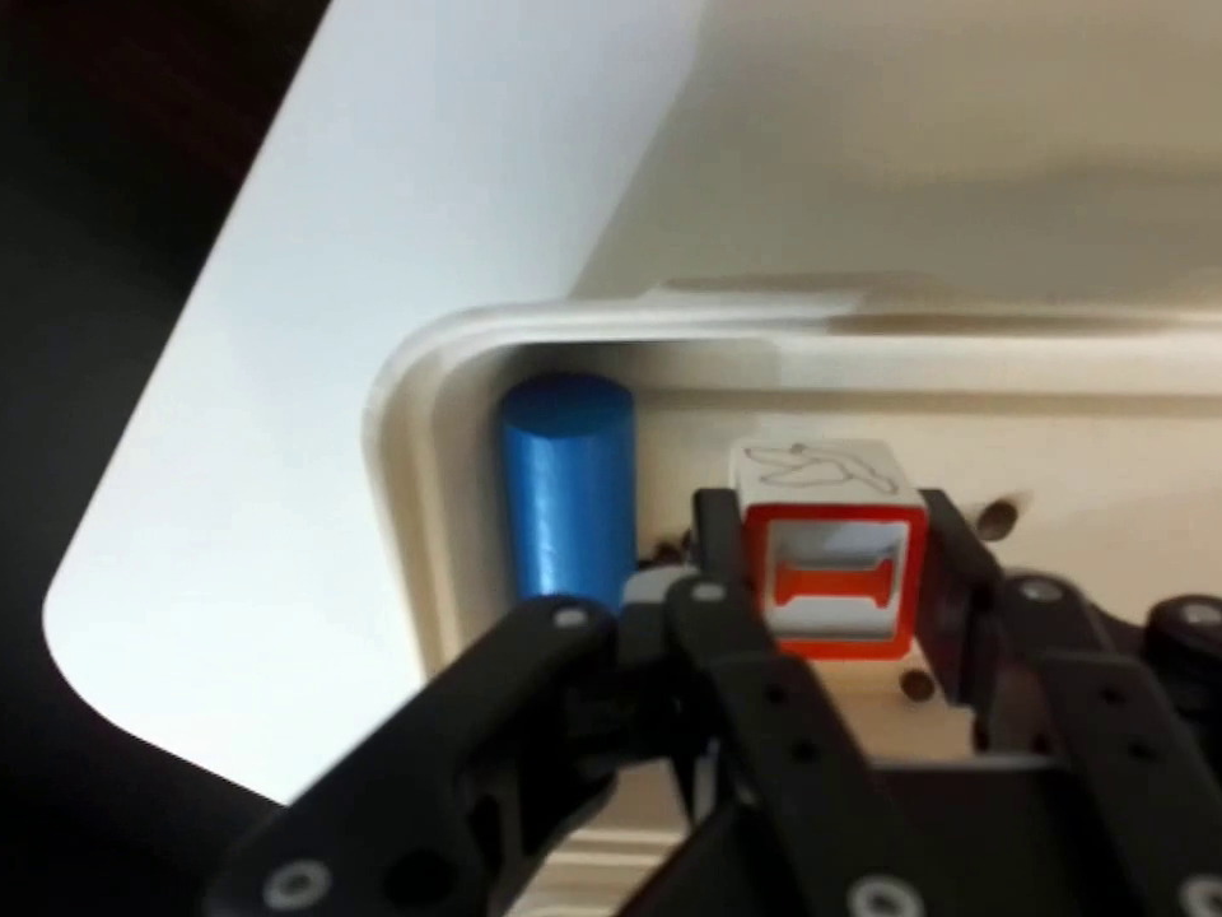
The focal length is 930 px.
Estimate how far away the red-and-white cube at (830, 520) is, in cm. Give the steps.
True size ≈ 4.0 cm
Endpoints: (830, 441), (830, 659)
Size in pixels = 659 − 441 = 218 px
Depth = focal length × true size / size in pixels = 930 × 4.0 / 218 = 17.1 cm
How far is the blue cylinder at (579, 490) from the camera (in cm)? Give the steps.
True size ≈ 2.9 cm
Endpoints: (502, 492), (634, 489)
Size in pixels = √((634 − 502)² + (492 − 489)²) = 132 px
Depth = focal length × true size / size in pixels = 930 × 2.9 / 132 = 20.4 cm
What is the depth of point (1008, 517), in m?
0.224
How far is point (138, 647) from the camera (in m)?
0.276
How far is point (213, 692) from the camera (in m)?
0.283
